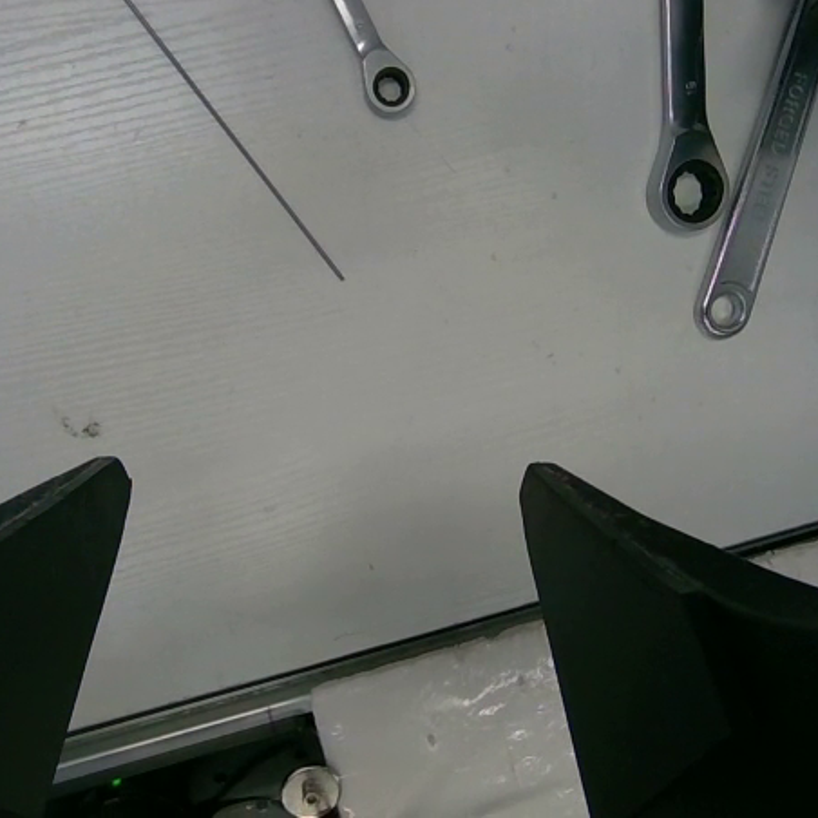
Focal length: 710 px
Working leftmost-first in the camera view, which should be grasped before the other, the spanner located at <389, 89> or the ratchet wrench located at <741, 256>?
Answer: the spanner
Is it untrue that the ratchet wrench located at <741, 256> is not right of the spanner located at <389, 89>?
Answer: yes
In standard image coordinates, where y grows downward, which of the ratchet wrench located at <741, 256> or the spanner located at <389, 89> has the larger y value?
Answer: the ratchet wrench
